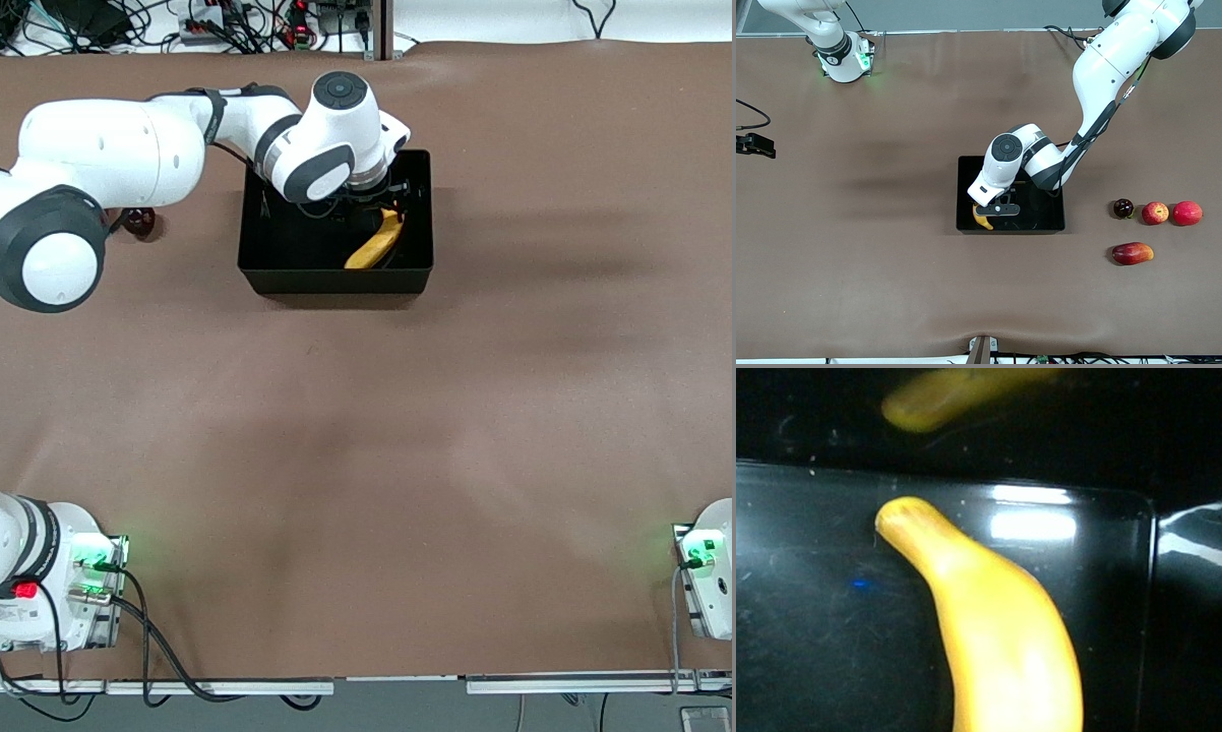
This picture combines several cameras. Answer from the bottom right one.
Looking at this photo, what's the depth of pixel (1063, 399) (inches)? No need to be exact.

4 inches

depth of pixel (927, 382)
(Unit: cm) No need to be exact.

10 centimetres

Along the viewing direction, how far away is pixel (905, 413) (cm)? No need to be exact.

12 centimetres

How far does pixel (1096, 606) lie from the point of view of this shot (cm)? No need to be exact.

18 centimetres

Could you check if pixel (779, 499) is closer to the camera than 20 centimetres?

yes

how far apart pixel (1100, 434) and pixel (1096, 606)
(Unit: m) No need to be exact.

0.07 metres

